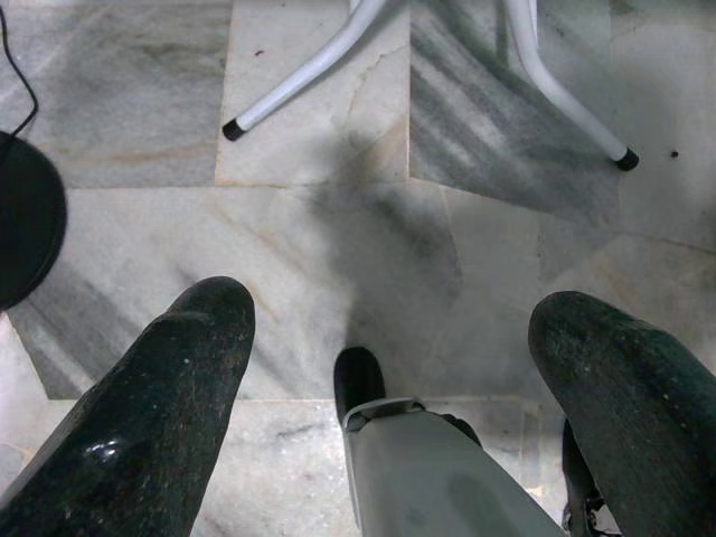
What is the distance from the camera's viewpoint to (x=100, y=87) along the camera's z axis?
703 mm

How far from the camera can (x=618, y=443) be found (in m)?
0.072

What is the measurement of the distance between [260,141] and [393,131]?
201 mm

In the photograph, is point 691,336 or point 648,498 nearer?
point 648,498

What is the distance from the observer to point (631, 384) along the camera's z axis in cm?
6.9

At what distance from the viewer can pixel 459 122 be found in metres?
0.689

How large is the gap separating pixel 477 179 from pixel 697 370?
64.3cm

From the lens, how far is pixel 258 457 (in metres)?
0.624

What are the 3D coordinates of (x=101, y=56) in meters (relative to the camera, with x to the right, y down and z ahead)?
(-0.418, -0.337, 0.710)

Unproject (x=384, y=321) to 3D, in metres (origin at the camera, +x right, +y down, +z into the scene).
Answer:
(0.028, 0.075, 0.650)

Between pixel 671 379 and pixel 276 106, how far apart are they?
673mm

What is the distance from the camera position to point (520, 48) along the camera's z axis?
53.2cm

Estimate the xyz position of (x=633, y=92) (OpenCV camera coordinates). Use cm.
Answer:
(41.7, -27.5, 70.0)

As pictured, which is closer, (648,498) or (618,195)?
(648,498)

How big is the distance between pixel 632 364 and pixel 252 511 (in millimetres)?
661

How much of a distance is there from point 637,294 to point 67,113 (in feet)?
2.971

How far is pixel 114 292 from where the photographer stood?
0.656 metres

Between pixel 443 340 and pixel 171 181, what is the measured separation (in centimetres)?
46.5

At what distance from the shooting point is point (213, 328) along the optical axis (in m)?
0.077

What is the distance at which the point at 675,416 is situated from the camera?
0.199ft

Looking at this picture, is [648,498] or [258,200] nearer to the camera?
[648,498]
